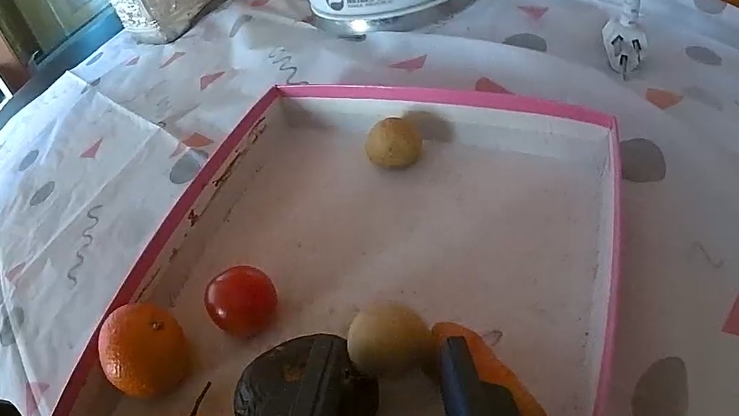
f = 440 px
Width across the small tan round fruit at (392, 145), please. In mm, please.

27 millimetres

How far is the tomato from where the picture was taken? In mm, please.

159 millimetres

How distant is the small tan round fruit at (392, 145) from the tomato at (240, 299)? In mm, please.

98 millimetres

